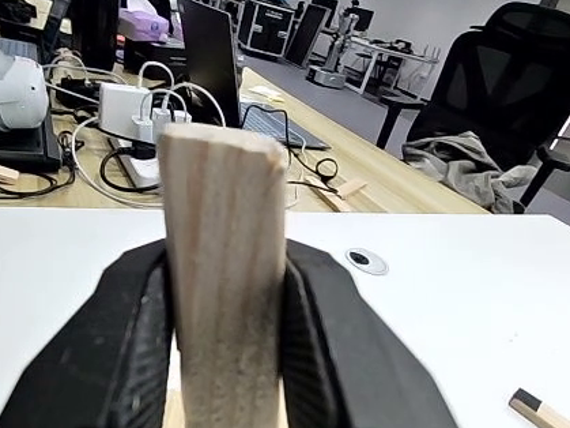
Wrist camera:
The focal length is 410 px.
**How far back from the lens is the spot at <241, 247> in cm? Number only.**
7.6

**Which sits in front relative to the camera, the spot at <476, 401> or the spot at <353, 247>?**
spot at <476, 401>

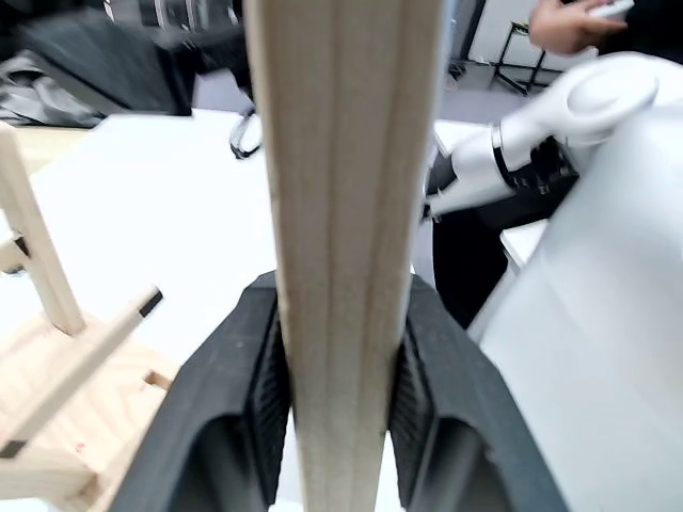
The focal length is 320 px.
**How far back from the lens is the spot at <313, 397> in cm? Number only.**
7.0

**Which sits in front relative to the camera, the spot at <377, 422> or the spot at <570, 89>?**
spot at <377, 422>

